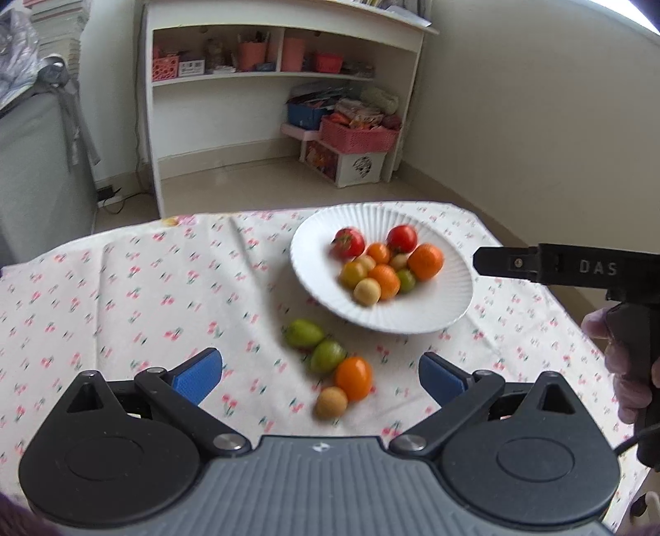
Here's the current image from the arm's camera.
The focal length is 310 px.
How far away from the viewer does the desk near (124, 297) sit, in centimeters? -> Roughly 28.8 centimeters from the viewpoint.
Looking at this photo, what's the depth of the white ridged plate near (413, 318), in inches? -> Roughly 11.6 inches.
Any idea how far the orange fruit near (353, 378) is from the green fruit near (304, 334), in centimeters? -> Somewhere around 6.0 centimeters.
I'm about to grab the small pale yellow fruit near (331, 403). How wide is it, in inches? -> About 1.0 inches, judging by the image.
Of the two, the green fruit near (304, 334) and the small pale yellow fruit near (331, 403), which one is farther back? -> I'd go with the green fruit.
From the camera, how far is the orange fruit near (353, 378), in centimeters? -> I'd say 24.4 centimeters.
